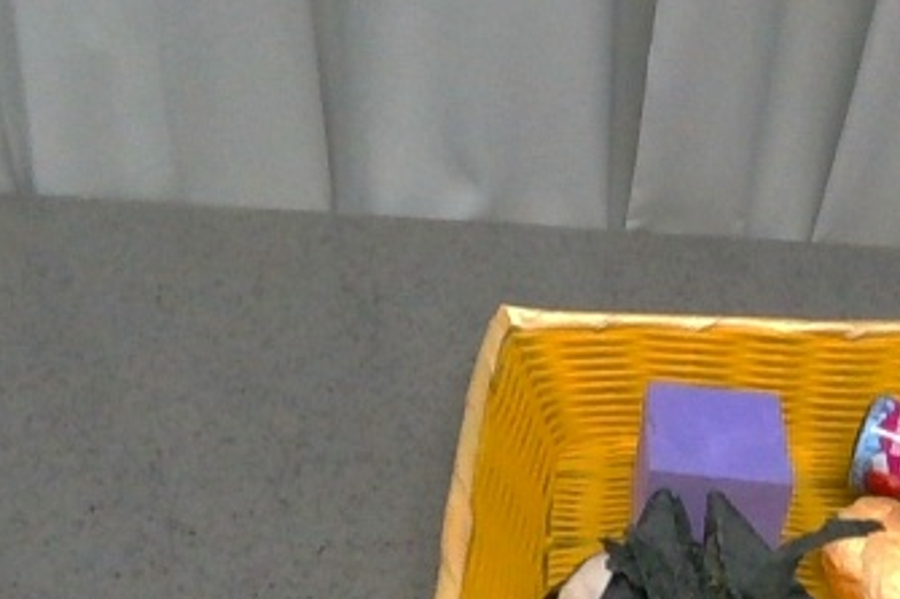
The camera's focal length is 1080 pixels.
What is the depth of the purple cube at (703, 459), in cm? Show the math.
Physical size ≈ 6.0 cm
Edge pixels: (641, 454), (791, 467)
Apparent size = √((791 − 641)² + (467 − 454)²) = 151 px
Distance from the camera = focal length × physical size / apparent size = 1080 × 6.0 / 151 = 42.9 cm
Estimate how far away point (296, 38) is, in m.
0.66
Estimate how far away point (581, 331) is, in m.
0.52
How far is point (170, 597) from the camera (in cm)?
44.0
